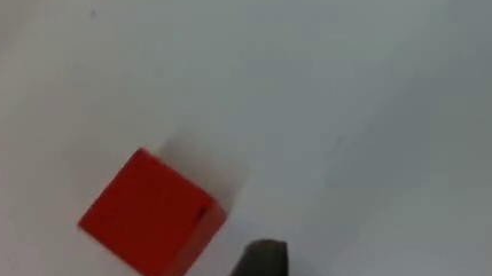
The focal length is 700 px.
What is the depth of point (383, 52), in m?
0.422
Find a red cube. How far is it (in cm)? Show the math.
Position in the image: (153, 215)
Endpoints: (110, 184), (199, 253)
Apparent size = sqrt((199 - 110)**2 + (253 - 184)**2) = 113 px
True size ~ 5.9 cm
Depth = focal length * true size / apparent size = 700 * 5.9 / 113 = 36.5 cm
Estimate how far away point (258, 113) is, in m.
0.407
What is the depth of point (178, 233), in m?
0.335
